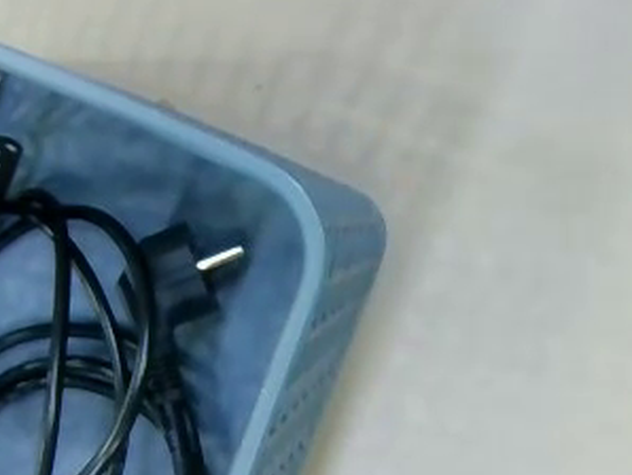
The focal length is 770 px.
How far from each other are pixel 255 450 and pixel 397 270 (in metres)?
0.130

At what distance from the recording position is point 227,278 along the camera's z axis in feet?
1.042

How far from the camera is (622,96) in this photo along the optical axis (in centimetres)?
27.4

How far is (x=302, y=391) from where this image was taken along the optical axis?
0.739 ft

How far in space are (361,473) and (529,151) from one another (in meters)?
0.148

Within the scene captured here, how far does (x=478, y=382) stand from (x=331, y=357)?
0.068 meters

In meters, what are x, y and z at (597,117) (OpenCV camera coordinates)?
(0.106, -0.047, 0.277)

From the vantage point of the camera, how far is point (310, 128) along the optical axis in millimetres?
310

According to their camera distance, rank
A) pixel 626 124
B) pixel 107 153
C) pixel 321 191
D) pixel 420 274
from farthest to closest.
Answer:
pixel 107 153 → pixel 420 274 → pixel 626 124 → pixel 321 191

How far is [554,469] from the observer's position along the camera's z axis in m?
0.287

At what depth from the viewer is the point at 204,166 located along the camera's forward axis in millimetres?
318

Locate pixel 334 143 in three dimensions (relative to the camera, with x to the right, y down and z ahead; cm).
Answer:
(0.7, -3.8, 30.7)

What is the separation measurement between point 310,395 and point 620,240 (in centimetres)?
13.2

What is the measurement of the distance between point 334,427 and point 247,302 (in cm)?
6.3

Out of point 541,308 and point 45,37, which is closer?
point 541,308

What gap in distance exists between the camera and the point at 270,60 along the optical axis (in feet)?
1.029

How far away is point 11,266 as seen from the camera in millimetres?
350

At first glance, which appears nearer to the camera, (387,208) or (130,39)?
(387,208)

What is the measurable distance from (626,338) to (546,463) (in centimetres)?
6.0

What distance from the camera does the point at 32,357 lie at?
348 mm

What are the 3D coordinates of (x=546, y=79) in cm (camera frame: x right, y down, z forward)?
(8.7, -6.2, 28.2)

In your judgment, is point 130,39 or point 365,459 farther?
point 130,39

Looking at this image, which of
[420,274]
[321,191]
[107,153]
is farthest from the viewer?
[107,153]
